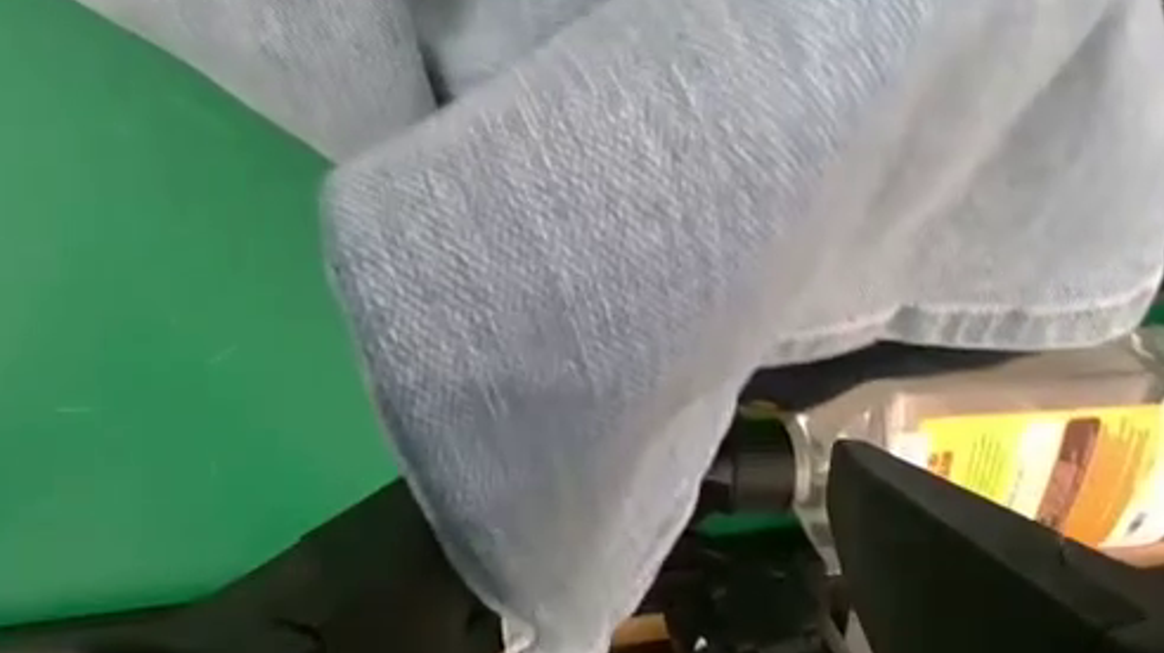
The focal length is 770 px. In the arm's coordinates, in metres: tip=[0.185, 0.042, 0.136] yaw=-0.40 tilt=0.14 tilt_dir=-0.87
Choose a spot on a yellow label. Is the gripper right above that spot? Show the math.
Yellow label: at (1061, 448)
Where the gripper would land: (564, 237)
Gap right in the picture ≈ 0.161 m
Gap up in the picture ≈ -0.065 m
Picture right, in the arm's axes = (cos(yaw), sin(yaw)) = (cos(-0.40), sin(-0.40)) = (0.921, -0.389)
Picture up, in the arm's axes = (-sin(yaw), cos(yaw)) = (0.389, 0.921)
Move = gap right × picture right + gap up × picture up = 0.161 × (0.921, -0.389) + (-0.065) × (0.389, 0.921) = (0.123, -0.122) m
Goal = tip + move = (0.185, 0.042) + (0.123, -0.122) = (0.308, -0.080) m
Length of the move = √(0.123² + (-0.122)²) = 0.173 m
Lined up (within 0.02 m)? 0.173 ≥ 0.02, so no
